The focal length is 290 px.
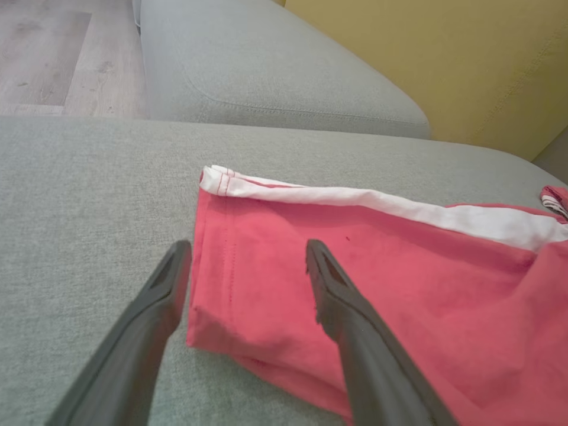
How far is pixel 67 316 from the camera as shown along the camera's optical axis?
116 millimetres

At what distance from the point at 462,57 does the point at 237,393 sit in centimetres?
78.7

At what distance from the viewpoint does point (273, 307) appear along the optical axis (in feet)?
0.426

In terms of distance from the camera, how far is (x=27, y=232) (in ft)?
0.453

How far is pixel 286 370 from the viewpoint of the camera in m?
0.122

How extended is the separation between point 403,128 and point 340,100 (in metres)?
0.157

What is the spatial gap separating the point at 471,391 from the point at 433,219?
0.107 metres

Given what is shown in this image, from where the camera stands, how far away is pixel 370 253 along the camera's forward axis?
19.2cm

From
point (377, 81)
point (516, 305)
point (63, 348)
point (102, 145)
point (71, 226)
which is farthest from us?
point (377, 81)

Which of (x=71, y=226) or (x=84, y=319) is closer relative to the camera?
(x=84, y=319)

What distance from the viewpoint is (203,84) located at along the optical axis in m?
0.457

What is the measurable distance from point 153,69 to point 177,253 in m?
0.717

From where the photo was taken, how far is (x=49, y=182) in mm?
168

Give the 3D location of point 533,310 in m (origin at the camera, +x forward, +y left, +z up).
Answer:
(0.175, -0.141, -0.055)

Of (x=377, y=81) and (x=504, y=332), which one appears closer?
(x=504, y=332)

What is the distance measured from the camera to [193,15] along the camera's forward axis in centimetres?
67.9

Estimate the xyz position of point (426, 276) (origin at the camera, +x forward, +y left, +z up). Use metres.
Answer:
(0.188, -0.087, -0.039)

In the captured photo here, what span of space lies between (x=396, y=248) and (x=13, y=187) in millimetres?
247

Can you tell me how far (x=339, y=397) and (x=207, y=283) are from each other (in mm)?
74

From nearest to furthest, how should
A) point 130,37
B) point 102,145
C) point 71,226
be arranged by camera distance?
point 71,226, point 102,145, point 130,37

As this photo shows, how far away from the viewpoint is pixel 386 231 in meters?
0.205

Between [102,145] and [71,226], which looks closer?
[71,226]

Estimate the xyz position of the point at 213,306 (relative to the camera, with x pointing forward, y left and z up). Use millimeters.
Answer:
(120, 30, -40)
